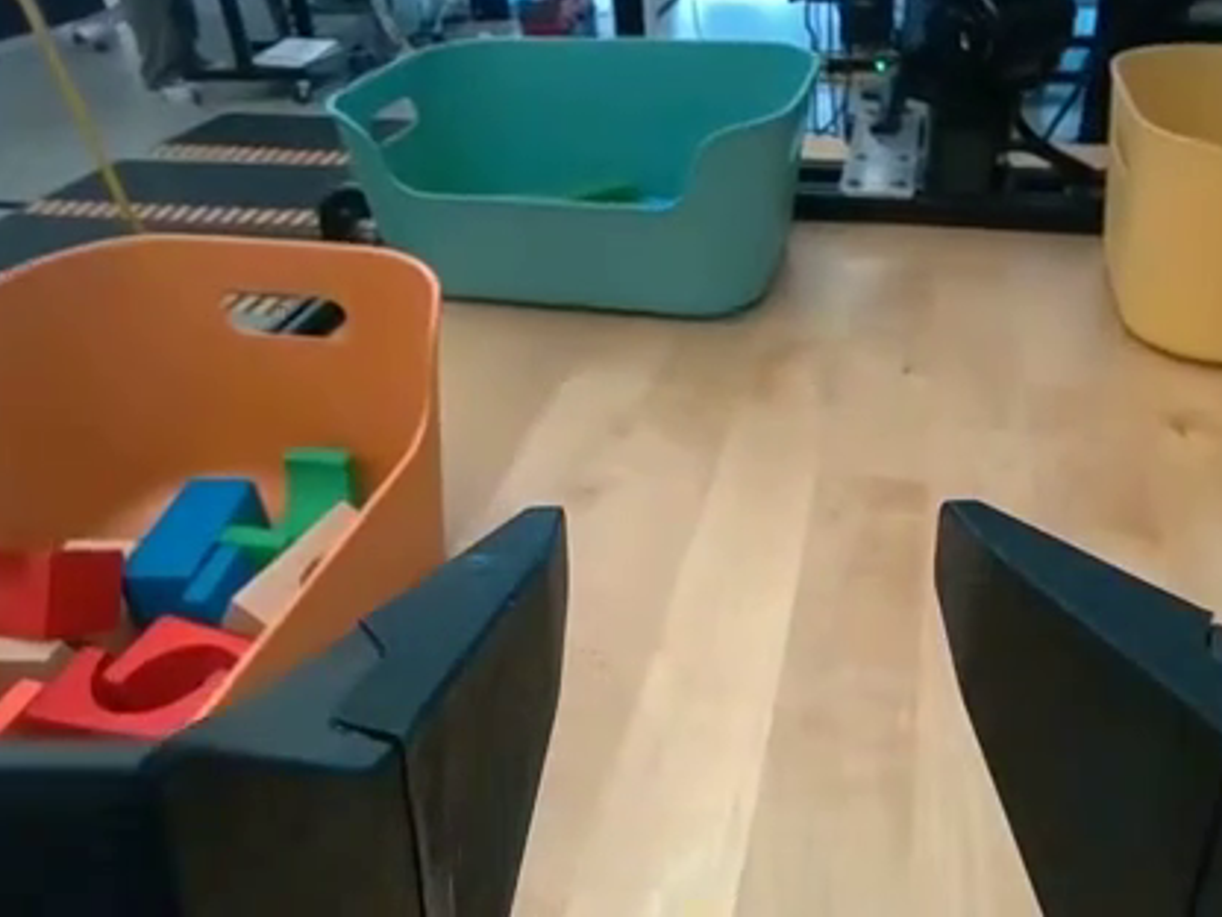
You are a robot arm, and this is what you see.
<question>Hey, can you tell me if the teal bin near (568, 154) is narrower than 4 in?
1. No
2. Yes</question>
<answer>1</answer>
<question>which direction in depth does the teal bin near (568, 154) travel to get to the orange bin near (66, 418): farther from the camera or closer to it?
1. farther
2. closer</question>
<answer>2</answer>
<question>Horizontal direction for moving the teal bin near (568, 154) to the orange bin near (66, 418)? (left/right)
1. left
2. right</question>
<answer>1</answer>
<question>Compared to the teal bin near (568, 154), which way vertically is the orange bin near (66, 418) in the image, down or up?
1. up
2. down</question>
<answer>2</answer>
